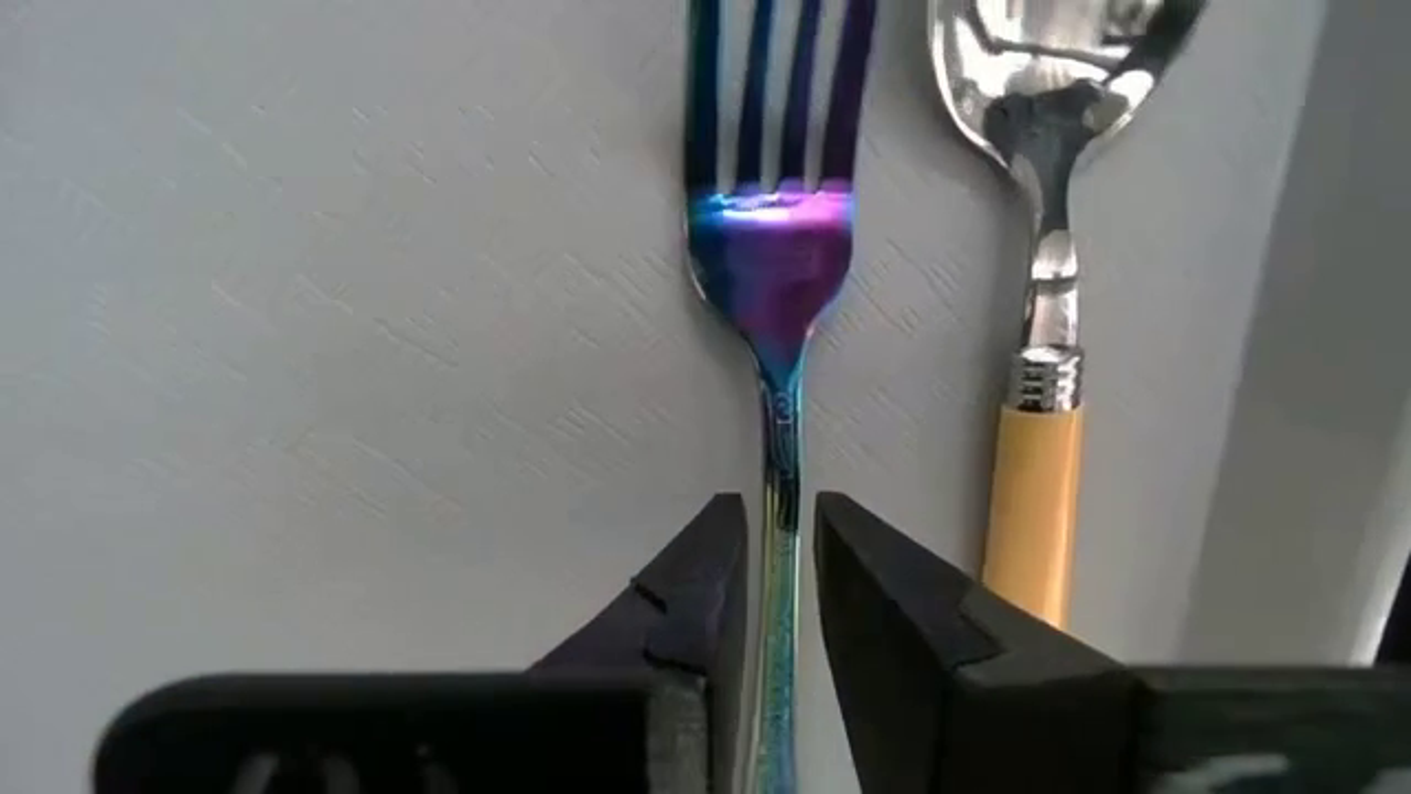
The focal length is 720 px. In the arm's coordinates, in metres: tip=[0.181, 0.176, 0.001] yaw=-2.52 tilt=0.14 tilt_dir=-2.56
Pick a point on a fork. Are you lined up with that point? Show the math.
Fork: at (766, 221)
Where the gripper would land: (787, 519)
Offset right in the picture ≈ -0.004 m
Offset up in the picture ≈ 0.045 m
Picture right, in the arm's axes = (cos(yaw), sin(yaw)) = (cos(-2.52), sin(-2.52)) = (-0.813, -0.582)
Picture up, in the arm's axes = (-sin(yaw), cos(yaw)) = (0.582, -0.813)
Move = offset right * picture right + offset up * picture up = -0.004 * (-0.813, -0.582) + 0.045 * (0.582, -0.813) = (0.029, -0.034) m
Goal = tip + move = (0.181, 0.176) + (0.029, -0.034) = (0.210, 0.142) m
Length of the move = sqrt(0.029^2 + (-0.034)^2) = 0.045 m
Lined up (within 0.02 m)? 0.045 >= 0.02, so no
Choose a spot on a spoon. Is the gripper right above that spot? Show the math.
Spoon: at (1050, 65)
Where the gripper would land: (787, 519)
Offset right in the picture ≈ 0.034 m
Offset up in the picture ≈ 0.064 m
Picture right, in the arm's axes = (cos(yaw), sin(yaw)) = (cos(-2.52), sin(-2.52)) = (-0.813, -0.582)
Picture up, in the arm's axes = (-sin(yaw), cos(yaw)) = (0.582, -0.813)
Move = offset right * picture right + offset up * picture up = 0.034 * (-0.813, -0.582) + 0.064 * (0.582, -0.813) = (0.010, -0.072) m
Goal = tip + move = (0.181, 0.176) + (0.010, -0.072) = (0.191, 0.104) m
Length of the move = sqrt(0.010^2 + (-0.072)^2) = 0.073 m
Lined up (within 0.02 m)? 0.073 >= 0.02, so no
